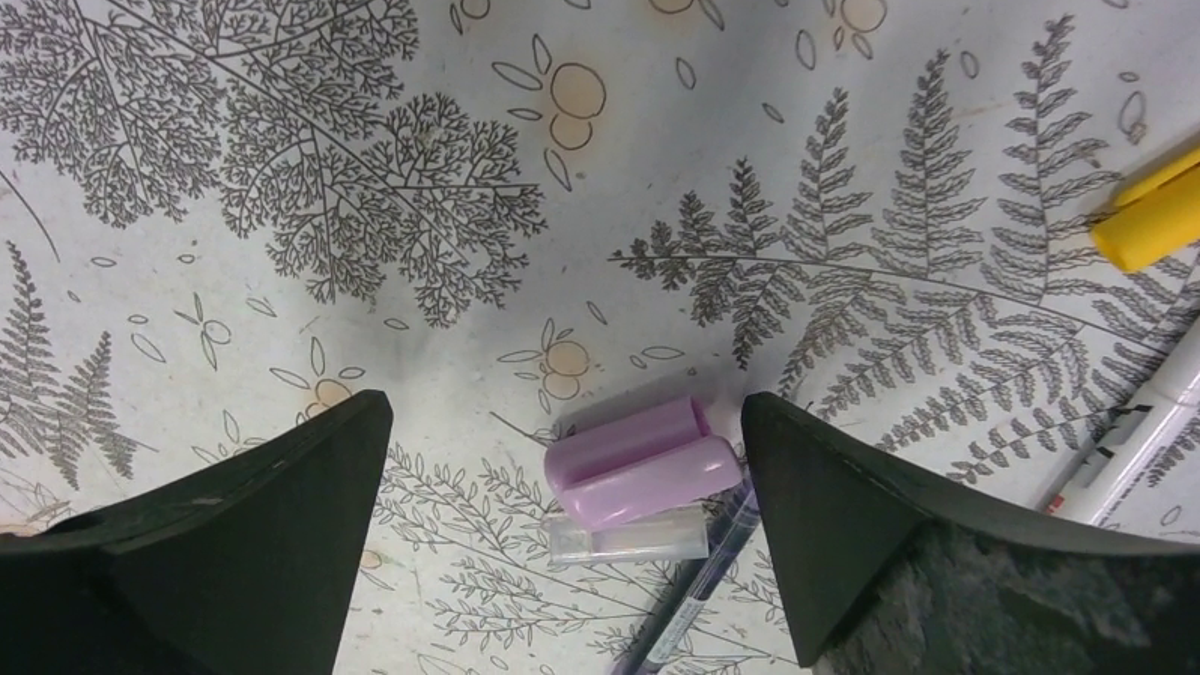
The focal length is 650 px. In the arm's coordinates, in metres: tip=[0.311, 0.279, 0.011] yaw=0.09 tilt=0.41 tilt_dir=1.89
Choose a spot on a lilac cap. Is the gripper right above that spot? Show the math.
Lilac cap: at (630, 465)
Going straight down, the gripper lands at: (568, 384)
Error right in the image ≈ 0.016 m
Error up in the image ≈ -0.010 m
Image right, in the arm's axes = (cos(yaw), sin(yaw)) = (cos(0.09), sin(0.09)) = (0.996, 0.090)
Image up, in the arm's axes = (-sin(yaw), cos(yaw)) = (-0.090, 0.996)
Move = error right * image right + error up * image up = 0.016 * (0.996, 0.090) + (-0.010) * (-0.090, 0.996) = (0.017, -0.009) m
Target = tip + move = (0.311, 0.279) + (0.017, -0.009) = (0.328, 0.270) m
Length of the move = sqrt(0.017^2 + (-0.009)^2) = 0.019 m
Lined up (within 0.02 m)? 0.019 < 0.02, so yes
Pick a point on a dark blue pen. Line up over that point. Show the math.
Dark blue pen: at (692, 587)
Going straight down, the gripper lands at: (568, 384)
Error right in the image ≈ 0.033 m
Error up in the image ≈ -0.056 m
Image right, in the arm's axes = (cos(yaw), sin(yaw)) = (cos(0.09), sin(0.09)) = (0.996, 0.090)
Image up, in the arm's axes = (-sin(yaw), cos(yaw)) = (-0.090, 0.996)
Move = error right * image right + error up * image up = 0.033 * (0.996, 0.090) + (-0.056) * (-0.090, 0.996) = (0.038, -0.053) m
Target = tip + move = (0.311, 0.279) + (0.038, -0.053) = (0.349, 0.226) m
Length of the move = sqrt(0.038^2 + (-0.053)^2) = 0.065 m
Lined up to begin with (within 0.02 m)? 0.065 >= 0.02, so no
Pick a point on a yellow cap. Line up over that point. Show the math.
Yellow cap: at (1151, 215)
Going straight down, the gripper lands at: (568, 384)
Error right in the image ≈ 0.110 m
Error up in the image ≈ 0.046 m
Image right, in the arm's axes = (cos(yaw), sin(yaw)) = (cos(0.09), sin(0.09)) = (0.996, 0.090)
Image up, in the arm's axes = (-sin(yaw), cos(yaw)) = (-0.090, 0.996)
Move = error right * image right + error up * image up = 0.110 * (0.996, 0.090) + 0.046 * (-0.090, 0.996) = (0.105, 0.056) m
Target = tip + move = (0.311, 0.279) + (0.105, 0.056) = (0.416, 0.335) m
Length of the move = sqrt(0.105^2 + 0.056^2) = 0.119 m
Lined up to begin with (within 0.02 m)? 0.119 >= 0.02, so no
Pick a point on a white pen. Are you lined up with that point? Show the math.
White pen: at (1128, 442)
Going straight down, the gripper lands at: (568, 384)
Error right in the image ≈ 0.124 m
Error up in the image ≈ -0.004 m
Image right, in the arm's axes = (cos(yaw), sin(yaw)) = (cos(0.09), sin(0.09)) = (0.996, 0.090)
Image up, in the arm's axes = (-sin(yaw), cos(yaw)) = (-0.090, 0.996)
Move = error right * image right + error up * image up = 0.124 * (0.996, 0.090) + (-0.004) * (-0.090, 0.996) = (0.124, 0.007) m
Target = tip + move = (0.311, 0.279) + (0.124, 0.007) = (0.435, 0.286) m
Length of the move = sqrt(0.124^2 + 0.007^2) = 0.124 m
Lined up (within 0.02 m)? 0.124 >= 0.02, so no
